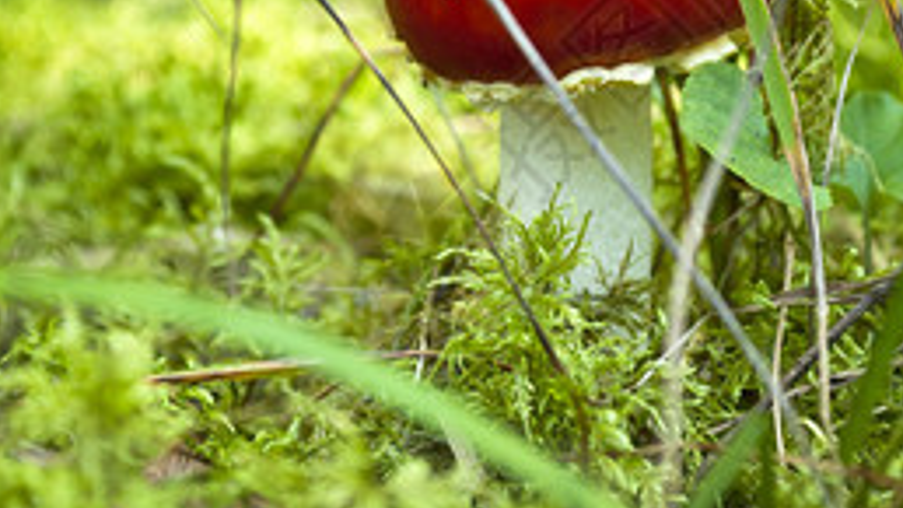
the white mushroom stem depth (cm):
36.5
